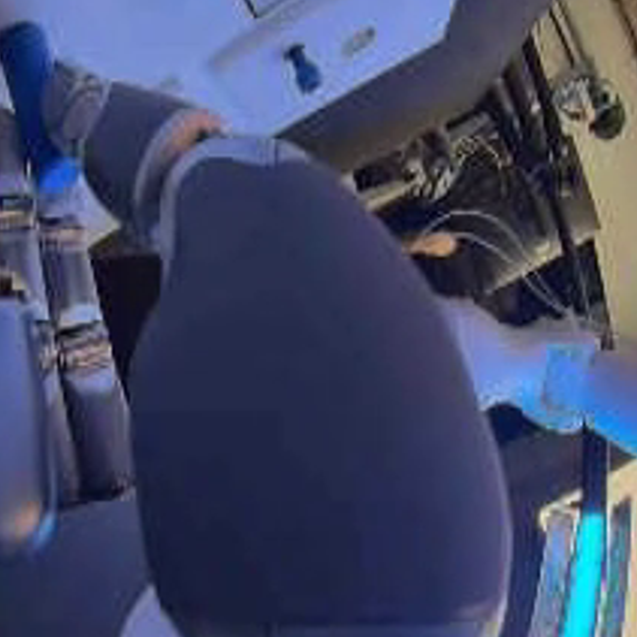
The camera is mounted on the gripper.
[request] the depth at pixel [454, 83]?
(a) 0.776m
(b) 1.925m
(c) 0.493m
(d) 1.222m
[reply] c
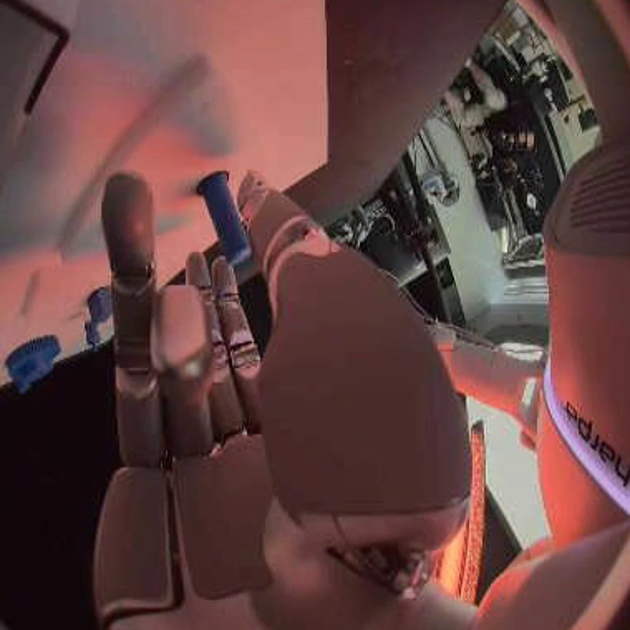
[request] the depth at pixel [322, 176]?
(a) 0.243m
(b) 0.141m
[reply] a
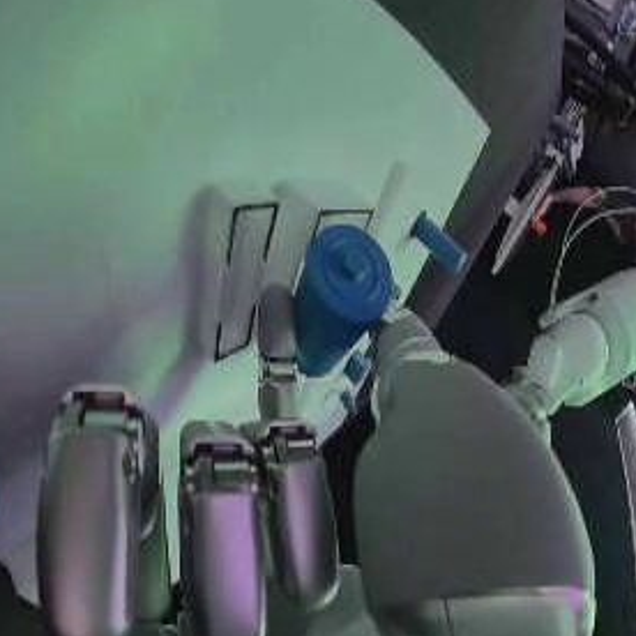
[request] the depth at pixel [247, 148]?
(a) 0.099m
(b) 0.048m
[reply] a
